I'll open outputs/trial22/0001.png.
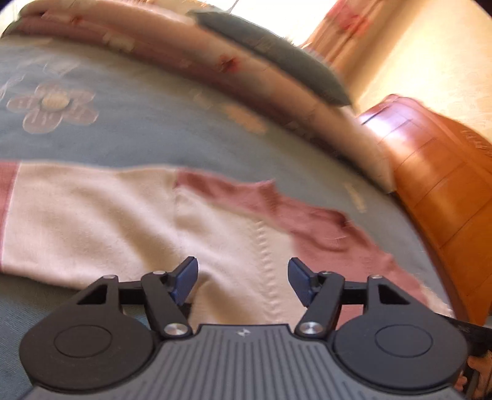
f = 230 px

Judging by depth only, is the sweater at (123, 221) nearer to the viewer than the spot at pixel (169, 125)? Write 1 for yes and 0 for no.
1

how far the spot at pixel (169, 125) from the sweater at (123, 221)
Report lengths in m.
About 0.237 metres

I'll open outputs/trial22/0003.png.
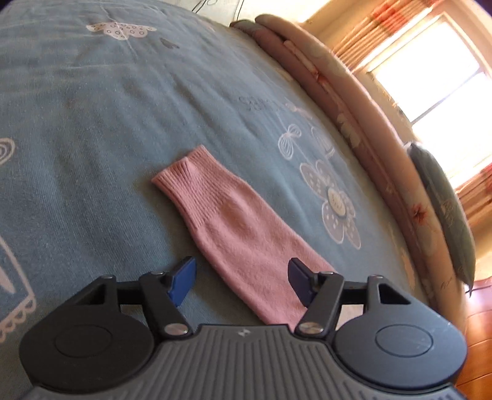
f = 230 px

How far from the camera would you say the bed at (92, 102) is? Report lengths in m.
About 0.155 metres

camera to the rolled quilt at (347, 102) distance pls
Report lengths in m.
About 0.694 metres

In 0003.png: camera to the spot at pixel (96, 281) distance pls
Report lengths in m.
About 0.082 metres

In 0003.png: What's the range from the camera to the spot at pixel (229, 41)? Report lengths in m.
About 0.516 metres

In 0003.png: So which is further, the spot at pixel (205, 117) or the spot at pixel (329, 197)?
The spot at pixel (329, 197)

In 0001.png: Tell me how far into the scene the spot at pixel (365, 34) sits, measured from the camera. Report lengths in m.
About 1.602 metres

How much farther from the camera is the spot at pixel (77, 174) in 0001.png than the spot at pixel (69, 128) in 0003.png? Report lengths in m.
0.050 metres

